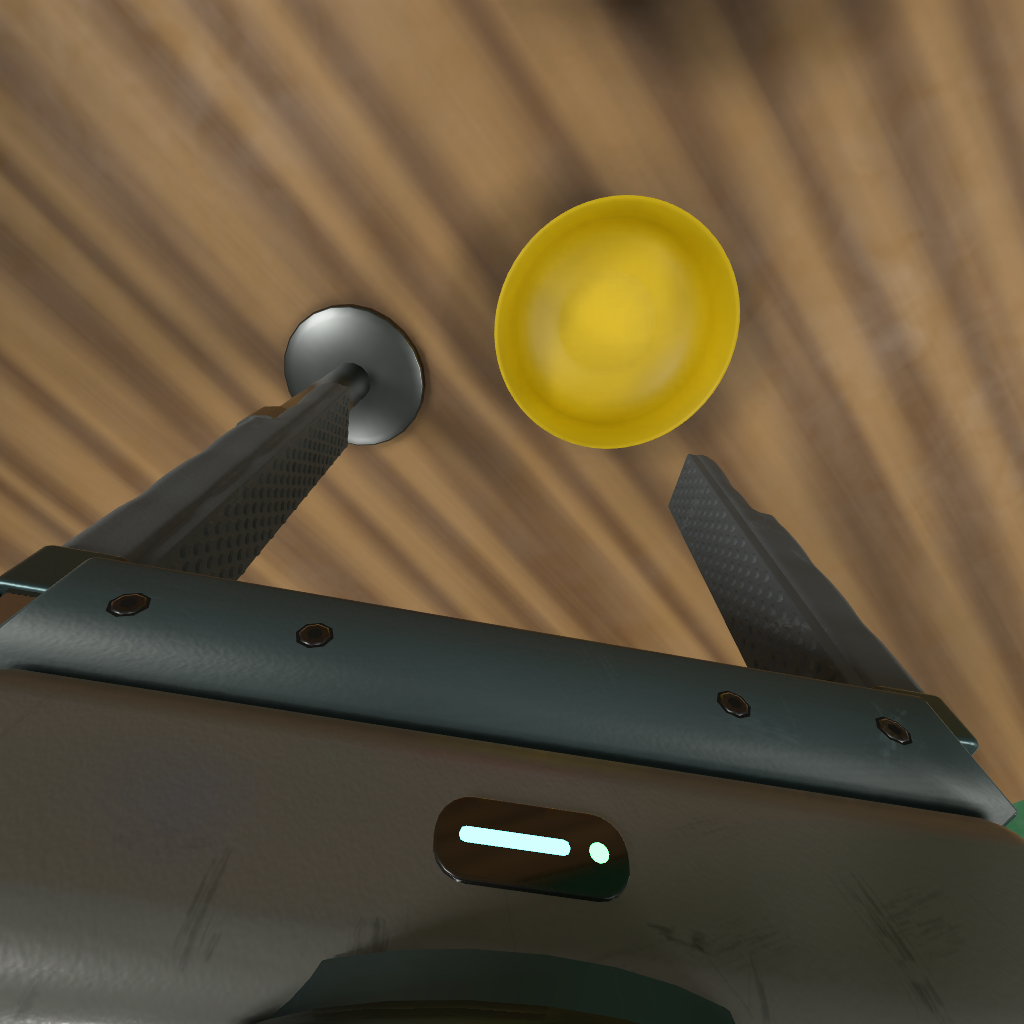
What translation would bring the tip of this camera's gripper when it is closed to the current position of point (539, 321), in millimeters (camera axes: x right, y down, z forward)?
(14, -88, 107)

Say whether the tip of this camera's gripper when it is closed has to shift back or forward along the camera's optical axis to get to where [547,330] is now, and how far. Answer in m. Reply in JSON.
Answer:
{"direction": "forward", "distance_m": 0.111}

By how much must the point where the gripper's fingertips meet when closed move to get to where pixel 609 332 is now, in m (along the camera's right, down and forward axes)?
(0.056, -0.083, 0.112)

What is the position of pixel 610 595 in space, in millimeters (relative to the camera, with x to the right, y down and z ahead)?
(77, 65, 417)

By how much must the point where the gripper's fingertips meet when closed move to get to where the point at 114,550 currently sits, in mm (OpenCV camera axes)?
(-71, 31, -114)

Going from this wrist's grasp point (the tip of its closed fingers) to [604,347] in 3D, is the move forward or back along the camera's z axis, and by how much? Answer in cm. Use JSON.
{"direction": "forward", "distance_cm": 11.6}

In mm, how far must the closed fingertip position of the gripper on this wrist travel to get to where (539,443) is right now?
157

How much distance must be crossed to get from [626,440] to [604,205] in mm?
121

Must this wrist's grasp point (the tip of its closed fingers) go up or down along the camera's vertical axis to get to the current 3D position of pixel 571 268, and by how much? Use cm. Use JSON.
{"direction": "up", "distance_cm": 11.3}

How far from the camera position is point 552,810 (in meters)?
0.055

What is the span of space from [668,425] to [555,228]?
12.1 centimetres

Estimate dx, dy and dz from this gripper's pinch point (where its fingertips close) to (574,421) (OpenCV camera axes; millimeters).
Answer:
(36, -31, 117)

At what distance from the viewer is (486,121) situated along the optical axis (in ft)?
0.916

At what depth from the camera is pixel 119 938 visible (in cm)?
4.0

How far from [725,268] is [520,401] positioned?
0.123 meters

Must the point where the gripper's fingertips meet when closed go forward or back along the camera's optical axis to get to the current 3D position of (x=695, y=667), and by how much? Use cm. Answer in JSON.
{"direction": "back", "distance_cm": 12.6}

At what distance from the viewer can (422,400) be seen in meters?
0.347

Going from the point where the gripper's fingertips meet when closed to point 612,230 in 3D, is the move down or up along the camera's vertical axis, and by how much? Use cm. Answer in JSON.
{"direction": "up", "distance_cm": 12.6}

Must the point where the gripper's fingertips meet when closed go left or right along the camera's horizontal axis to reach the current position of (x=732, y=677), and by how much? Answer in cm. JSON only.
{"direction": "right", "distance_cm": 3.1}

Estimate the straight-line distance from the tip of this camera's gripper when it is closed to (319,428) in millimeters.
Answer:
73
